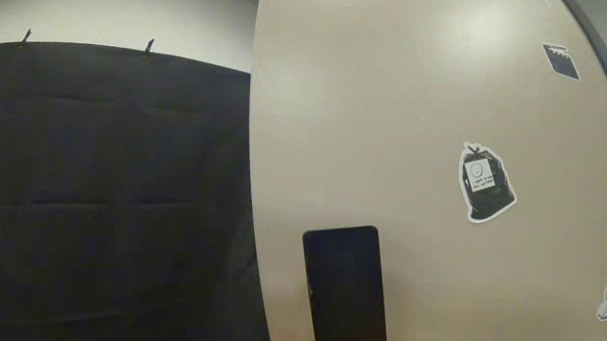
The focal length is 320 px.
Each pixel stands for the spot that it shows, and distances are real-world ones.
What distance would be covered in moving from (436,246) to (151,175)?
105.1 centimetres

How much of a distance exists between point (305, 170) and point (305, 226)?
0.034 metres

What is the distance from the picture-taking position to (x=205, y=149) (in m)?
1.195

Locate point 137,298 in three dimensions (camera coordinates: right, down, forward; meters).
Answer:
(-0.559, 0.429, 0.807)

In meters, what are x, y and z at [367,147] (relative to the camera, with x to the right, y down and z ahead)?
(0.036, -0.015, 0.171)

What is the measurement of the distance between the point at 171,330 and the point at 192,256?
311mm

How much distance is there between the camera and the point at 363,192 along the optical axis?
6.48 inches

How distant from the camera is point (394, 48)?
7.46 inches

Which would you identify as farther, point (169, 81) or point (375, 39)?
point (169, 81)

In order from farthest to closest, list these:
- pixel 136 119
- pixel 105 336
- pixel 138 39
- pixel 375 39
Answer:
pixel 138 39, pixel 136 119, pixel 105 336, pixel 375 39

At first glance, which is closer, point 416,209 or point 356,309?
point 356,309

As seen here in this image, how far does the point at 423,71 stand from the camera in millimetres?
185

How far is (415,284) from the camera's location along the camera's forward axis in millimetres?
149

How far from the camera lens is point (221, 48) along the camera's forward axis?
179.0cm

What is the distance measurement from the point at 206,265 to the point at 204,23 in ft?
5.435

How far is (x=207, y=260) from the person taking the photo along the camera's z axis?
40.68 inches

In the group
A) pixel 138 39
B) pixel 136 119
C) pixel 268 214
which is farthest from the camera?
pixel 138 39

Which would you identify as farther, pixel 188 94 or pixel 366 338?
pixel 188 94

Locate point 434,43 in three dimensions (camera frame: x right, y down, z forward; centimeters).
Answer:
(8.8, -10.9, 19.1)

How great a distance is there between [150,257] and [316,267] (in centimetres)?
97.9

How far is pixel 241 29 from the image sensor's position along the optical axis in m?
1.961

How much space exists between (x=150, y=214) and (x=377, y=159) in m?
0.982

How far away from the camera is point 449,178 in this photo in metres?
0.167
